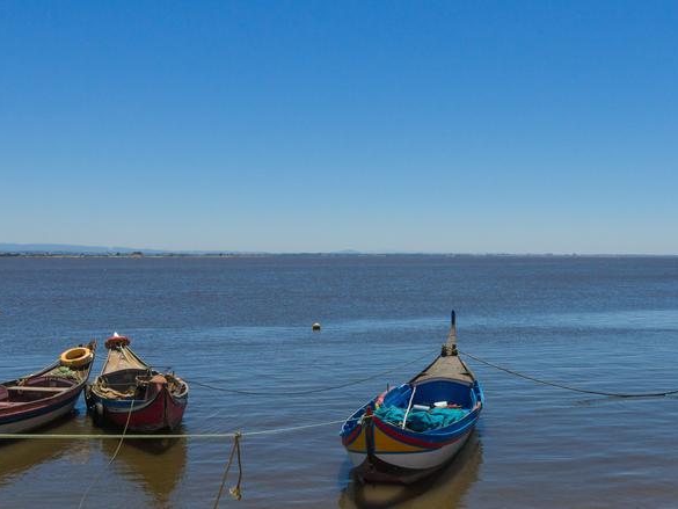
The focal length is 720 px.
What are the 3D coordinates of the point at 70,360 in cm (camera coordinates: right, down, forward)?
(-902, 357, 2532)

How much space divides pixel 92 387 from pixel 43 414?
67.1 inches

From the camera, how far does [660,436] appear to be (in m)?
18.8

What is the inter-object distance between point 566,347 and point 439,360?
614 inches

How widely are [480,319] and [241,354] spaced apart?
72.6ft

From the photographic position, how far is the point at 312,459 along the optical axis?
17882 millimetres

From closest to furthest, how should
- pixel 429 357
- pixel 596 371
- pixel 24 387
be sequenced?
pixel 24 387 < pixel 596 371 < pixel 429 357

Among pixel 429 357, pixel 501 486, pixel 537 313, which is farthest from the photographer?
pixel 537 313

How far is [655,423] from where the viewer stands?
20.1 meters

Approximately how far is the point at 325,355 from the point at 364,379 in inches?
258

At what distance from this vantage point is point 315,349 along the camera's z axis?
36.4m

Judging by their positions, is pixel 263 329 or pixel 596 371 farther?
pixel 263 329

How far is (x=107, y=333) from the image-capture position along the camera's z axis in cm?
4583

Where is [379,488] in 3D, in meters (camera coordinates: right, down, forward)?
(0.89, 5.05, 15.55)

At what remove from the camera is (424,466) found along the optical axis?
15.6 metres

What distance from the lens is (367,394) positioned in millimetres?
25245

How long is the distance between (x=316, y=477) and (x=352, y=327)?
29.8 m

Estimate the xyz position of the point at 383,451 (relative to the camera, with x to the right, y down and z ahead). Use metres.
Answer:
(0.92, 4.06, 14.86)

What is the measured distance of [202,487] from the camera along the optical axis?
16.5 meters

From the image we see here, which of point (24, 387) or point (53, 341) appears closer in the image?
point (24, 387)

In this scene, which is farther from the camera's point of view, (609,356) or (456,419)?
(609,356)

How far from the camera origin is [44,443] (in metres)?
20.2

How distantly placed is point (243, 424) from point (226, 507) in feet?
20.8
